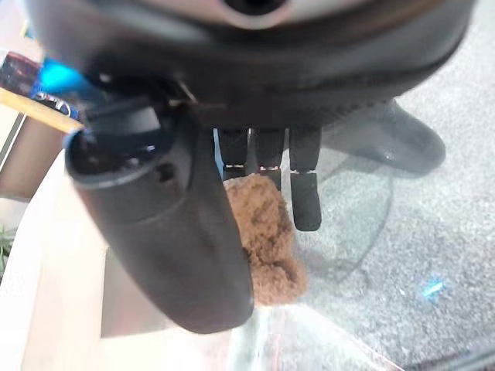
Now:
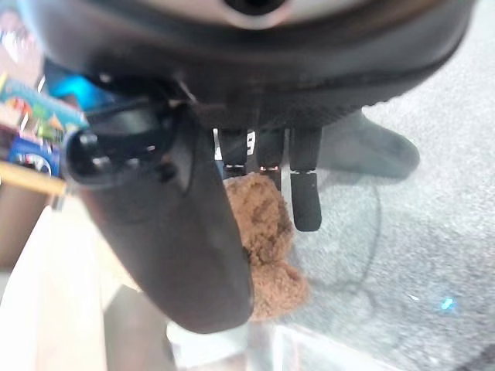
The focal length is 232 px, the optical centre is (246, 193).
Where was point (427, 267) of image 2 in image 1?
[423, 266]
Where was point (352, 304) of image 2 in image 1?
[340, 286]
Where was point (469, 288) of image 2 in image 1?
[460, 294]
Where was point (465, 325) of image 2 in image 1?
[445, 325]
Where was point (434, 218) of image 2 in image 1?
[444, 220]
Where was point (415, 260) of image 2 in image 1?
[413, 258]
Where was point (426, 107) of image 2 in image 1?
[468, 101]
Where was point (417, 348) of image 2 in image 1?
[392, 337]
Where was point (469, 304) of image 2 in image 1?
[454, 308]
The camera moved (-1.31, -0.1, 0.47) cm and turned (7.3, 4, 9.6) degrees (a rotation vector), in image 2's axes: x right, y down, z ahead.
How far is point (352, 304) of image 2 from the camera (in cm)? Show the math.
Same point in image 1: (340, 286)
Lens distortion: small
Without the rotation = (340, 286) rotated by (-7.3, -4, -9.6) degrees = (343, 302)
Disparity in x = 343 - 352 = -9 px, too small to triangulate
Depth ~ 41.9 cm
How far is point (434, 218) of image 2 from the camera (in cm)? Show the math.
Same point in image 1: (444, 220)
Lens distortion: small
Without the rotation = (444, 220) rotated by (-7.3, -4, -9.6) degrees = (424, 217)
Disparity in x = 424 - 434 = -10 px
Pixels from centre = 424 - 246 = 178 px
Depth = (focal length * move right - pixels from centre * move ahead) / disparity = (232 * (-1.31) - 178 * 0.47) / (-10) = (-303.92 - 83.66) / (-10) = -387.58 / (-10) = 38.8 cm
